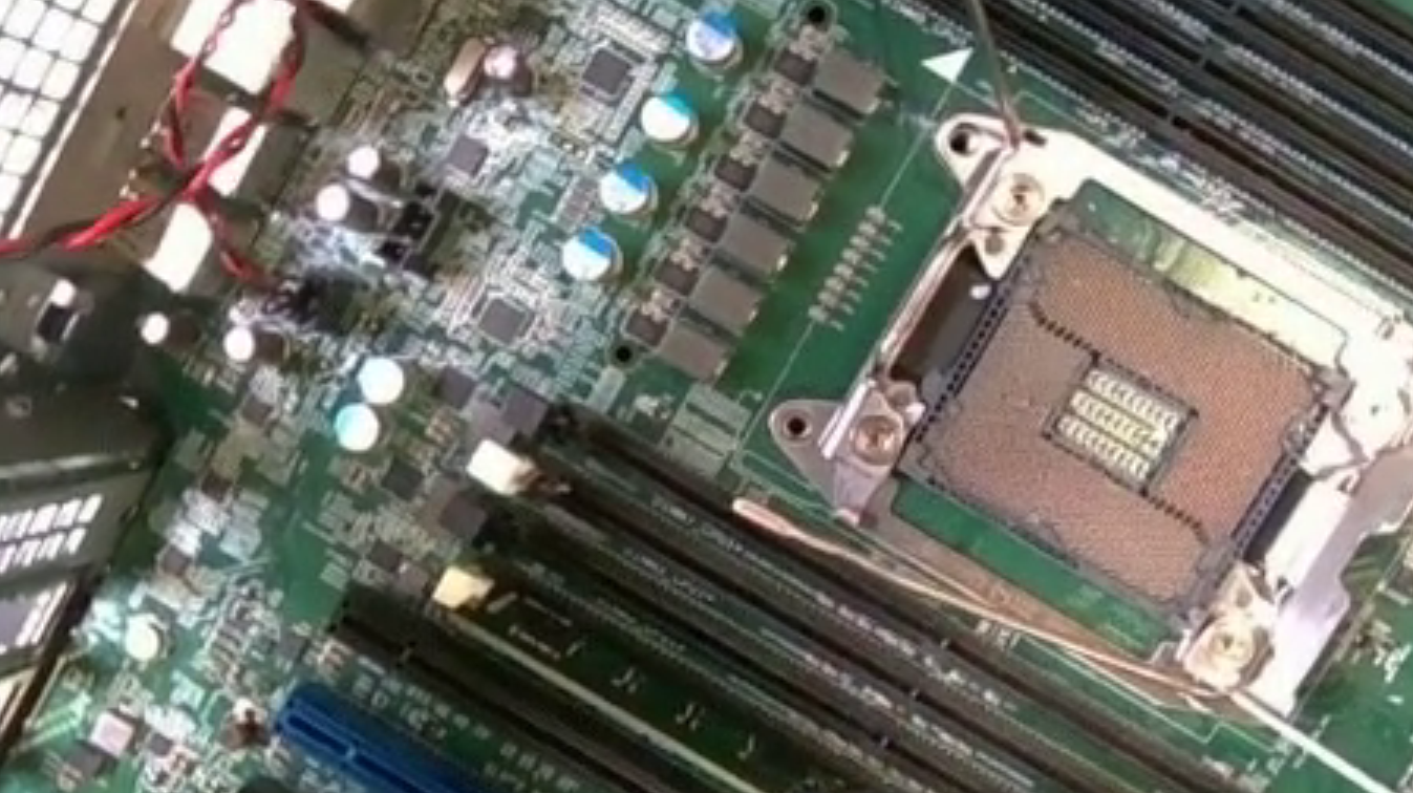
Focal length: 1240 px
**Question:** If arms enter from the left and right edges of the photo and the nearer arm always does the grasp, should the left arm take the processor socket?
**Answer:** No

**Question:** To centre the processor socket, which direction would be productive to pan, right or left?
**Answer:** Right

